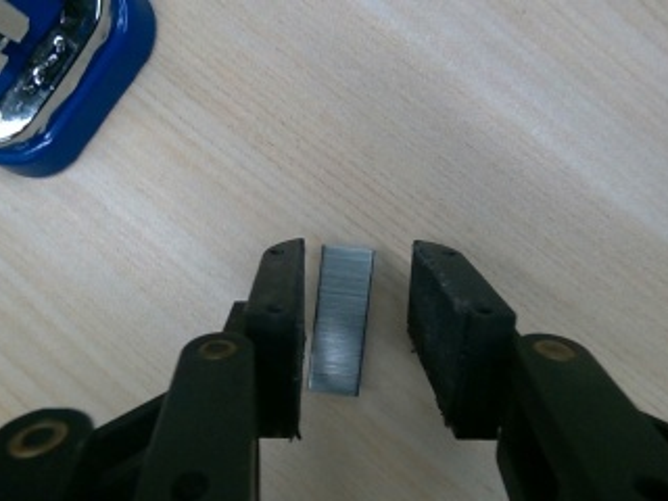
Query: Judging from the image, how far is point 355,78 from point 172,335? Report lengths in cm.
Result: 8.2 cm
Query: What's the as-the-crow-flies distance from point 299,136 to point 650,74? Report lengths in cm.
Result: 8.8 cm
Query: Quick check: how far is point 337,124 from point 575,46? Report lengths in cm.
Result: 6.2 cm
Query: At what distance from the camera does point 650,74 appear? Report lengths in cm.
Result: 11.4 cm
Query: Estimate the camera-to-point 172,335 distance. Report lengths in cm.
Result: 11.9 cm
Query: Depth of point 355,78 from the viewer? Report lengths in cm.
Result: 11.5 cm
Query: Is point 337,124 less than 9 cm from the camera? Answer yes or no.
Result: No
